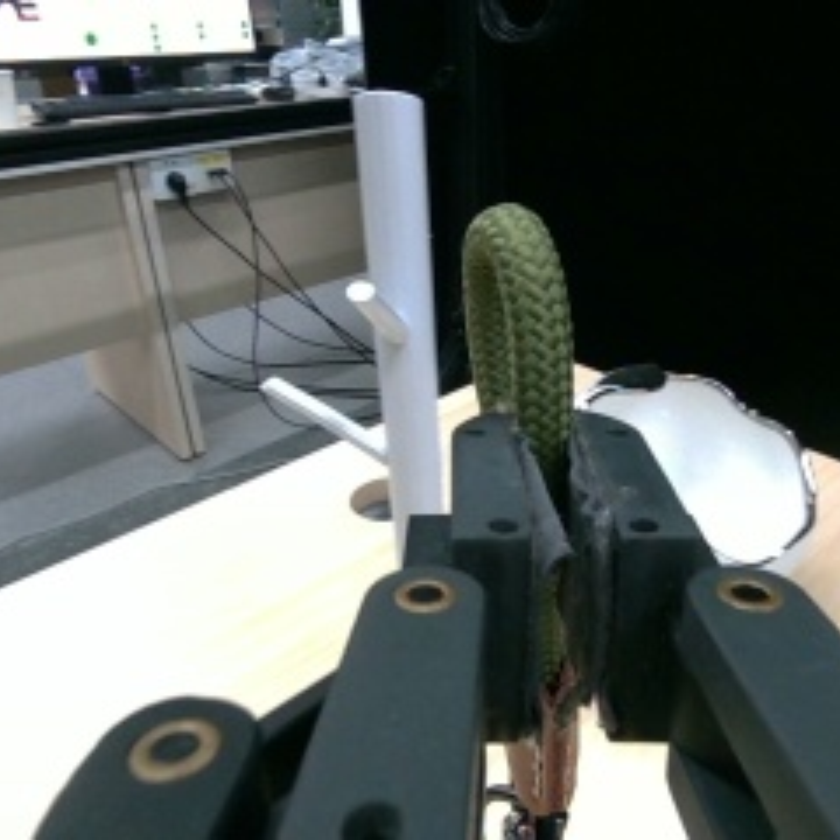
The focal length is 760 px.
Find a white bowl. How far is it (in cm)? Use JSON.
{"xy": [715, 463], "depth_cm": 40.4}
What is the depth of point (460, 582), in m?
0.073
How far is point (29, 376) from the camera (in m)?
2.140
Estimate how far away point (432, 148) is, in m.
1.385
